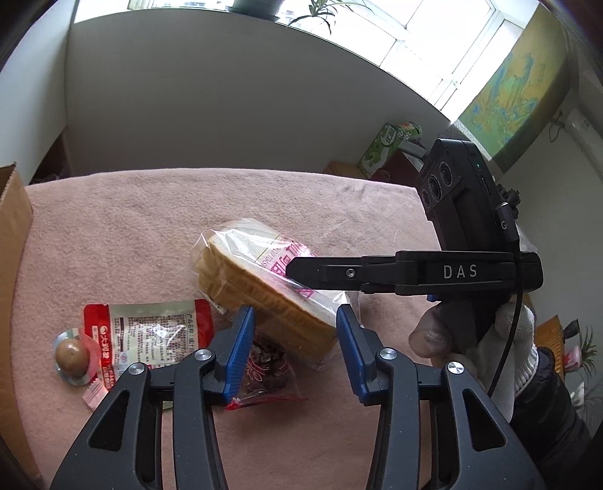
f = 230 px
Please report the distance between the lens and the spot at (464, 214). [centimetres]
About 11.7 centimetres from the camera.

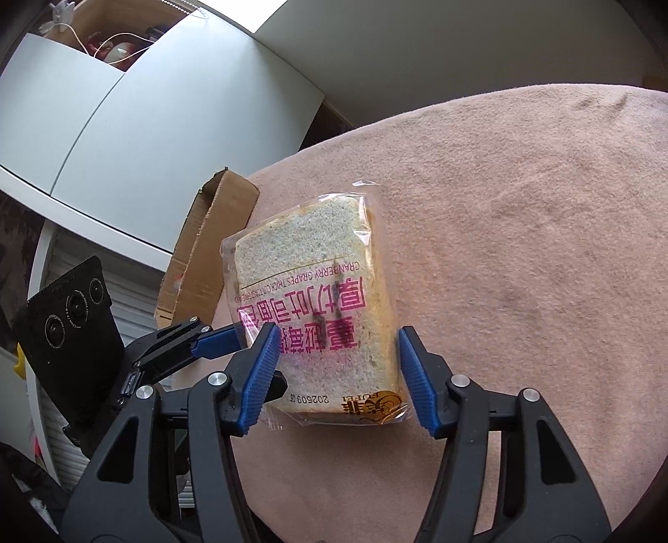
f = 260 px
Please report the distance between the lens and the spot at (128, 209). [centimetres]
About 38.2 centimetres from the camera.

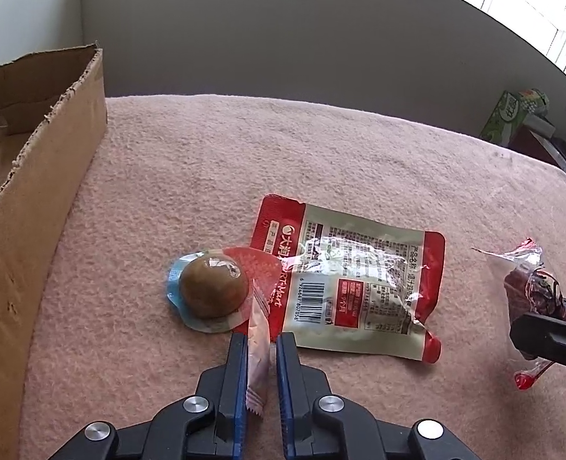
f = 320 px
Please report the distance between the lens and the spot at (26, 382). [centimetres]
About 8.7 centimetres from the camera.

